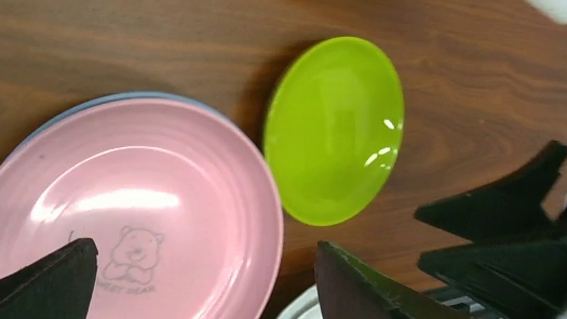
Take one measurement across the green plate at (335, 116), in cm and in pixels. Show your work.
True span: about 14.9 cm
Opposite edges: (307, 223), (359, 39)
Span in the image = sqrt((359 - 307)^2 + (223 - 39)^2) = 191 px
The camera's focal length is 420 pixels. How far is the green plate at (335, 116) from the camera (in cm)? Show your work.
Depth = focal length * true span / span in the image = 420 * 14.9 / 191 = 32.8 cm
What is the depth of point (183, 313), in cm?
29.2
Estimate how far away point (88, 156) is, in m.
0.23
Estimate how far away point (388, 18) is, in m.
0.36
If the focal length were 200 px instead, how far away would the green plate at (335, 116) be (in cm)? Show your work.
Depth = focal length * true span / span in the image = 200 * 14.9 / 191 = 15.6 cm
